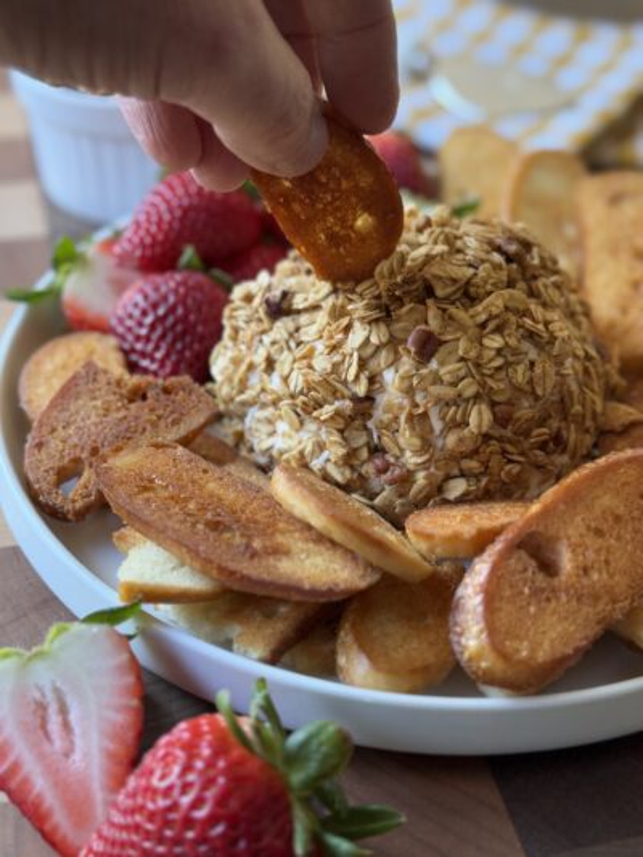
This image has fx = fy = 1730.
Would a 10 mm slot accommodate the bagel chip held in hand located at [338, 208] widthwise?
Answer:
No
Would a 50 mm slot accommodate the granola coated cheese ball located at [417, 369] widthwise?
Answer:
No
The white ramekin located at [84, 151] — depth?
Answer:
59.5 cm
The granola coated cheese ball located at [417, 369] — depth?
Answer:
41.4 cm
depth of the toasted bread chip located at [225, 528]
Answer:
38.7 cm
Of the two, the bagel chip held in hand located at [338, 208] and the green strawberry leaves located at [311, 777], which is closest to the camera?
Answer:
The green strawberry leaves
